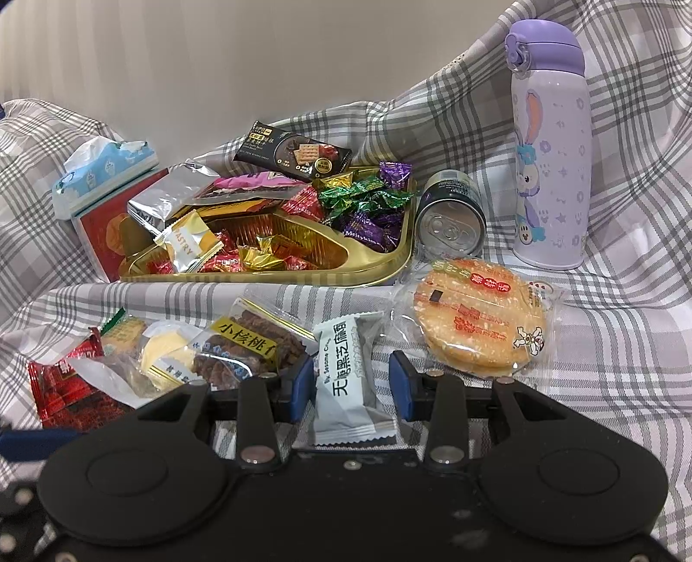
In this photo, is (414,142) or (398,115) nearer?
(398,115)

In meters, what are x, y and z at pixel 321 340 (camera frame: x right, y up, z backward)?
(-0.015, -0.026, -0.148)

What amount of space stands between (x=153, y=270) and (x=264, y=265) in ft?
0.445

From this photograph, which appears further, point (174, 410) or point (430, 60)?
point (430, 60)

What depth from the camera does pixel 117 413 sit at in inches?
5.58

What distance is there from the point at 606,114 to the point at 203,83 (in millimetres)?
467

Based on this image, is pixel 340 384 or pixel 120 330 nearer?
pixel 340 384

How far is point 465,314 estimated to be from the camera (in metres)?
0.157

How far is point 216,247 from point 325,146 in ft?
0.575

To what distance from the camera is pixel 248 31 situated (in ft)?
0.963

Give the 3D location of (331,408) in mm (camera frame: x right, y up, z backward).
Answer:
(-9, -48, -120)

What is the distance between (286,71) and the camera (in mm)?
323

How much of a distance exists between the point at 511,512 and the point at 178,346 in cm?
17.9

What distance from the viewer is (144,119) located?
1.237 ft

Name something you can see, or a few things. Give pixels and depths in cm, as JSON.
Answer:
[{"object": "walnut biscuit packet", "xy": [251, 346], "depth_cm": 15.1}, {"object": "gold tray", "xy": [259, 276], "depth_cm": 21.3}, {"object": "can", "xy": [450, 220], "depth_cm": 23.0}, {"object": "white sesame-cake packet", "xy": [341, 346], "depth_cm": 13.9}, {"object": "yellow packet", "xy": [169, 354], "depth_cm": 15.0}, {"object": "round rice cracker", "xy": [475, 324], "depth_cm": 15.2}]

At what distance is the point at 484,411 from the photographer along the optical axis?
0.084m

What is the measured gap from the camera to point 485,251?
244 mm

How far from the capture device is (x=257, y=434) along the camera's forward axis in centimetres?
6.2
